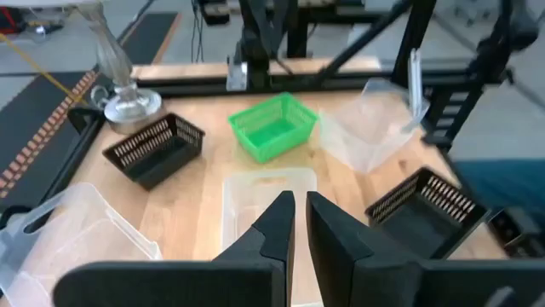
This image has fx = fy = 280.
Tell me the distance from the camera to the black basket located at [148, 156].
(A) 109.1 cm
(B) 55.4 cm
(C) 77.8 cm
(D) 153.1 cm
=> B
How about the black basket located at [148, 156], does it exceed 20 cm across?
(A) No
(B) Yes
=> A
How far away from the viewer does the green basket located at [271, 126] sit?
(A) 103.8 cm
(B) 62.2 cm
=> B
